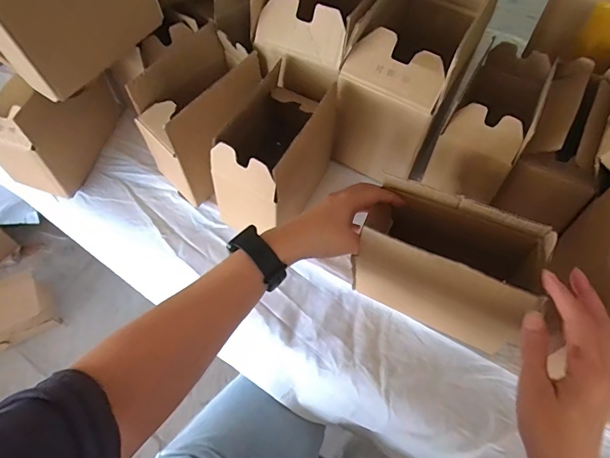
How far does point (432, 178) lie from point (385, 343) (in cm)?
23.6

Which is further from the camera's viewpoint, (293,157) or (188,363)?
(293,157)

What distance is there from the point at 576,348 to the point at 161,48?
0.588 m

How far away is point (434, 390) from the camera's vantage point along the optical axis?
1.551 feet

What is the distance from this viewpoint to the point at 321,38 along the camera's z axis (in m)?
0.533

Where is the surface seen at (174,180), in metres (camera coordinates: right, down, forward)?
(-0.195, -0.073, 0.609)

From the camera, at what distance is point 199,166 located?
0.557 meters

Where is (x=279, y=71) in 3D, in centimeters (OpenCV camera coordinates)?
(-3.5, -21.3, 55.2)

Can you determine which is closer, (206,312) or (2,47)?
(206,312)

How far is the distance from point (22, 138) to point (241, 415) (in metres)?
0.455

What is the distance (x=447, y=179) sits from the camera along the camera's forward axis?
1.828ft

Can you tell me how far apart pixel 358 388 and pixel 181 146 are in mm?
364

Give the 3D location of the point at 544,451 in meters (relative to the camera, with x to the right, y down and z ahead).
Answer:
(0.171, 0.159, 0.291)

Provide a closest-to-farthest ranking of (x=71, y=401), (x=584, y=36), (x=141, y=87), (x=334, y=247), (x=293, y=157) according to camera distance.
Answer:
(x=71, y=401) → (x=334, y=247) → (x=293, y=157) → (x=141, y=87) → (x=584, y=36)

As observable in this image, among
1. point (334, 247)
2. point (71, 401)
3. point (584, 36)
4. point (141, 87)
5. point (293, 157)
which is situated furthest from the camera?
point (584, 36)

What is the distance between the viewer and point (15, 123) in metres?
0.499

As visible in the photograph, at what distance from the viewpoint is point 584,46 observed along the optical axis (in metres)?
0.591

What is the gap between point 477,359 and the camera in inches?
19.04

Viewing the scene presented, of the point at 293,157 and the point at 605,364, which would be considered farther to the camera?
the point at 293,157

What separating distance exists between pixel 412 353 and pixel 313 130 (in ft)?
0.967

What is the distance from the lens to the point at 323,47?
53.5cm

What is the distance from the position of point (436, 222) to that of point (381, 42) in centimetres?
22.5

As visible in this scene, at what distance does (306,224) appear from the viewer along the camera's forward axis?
40.0cm
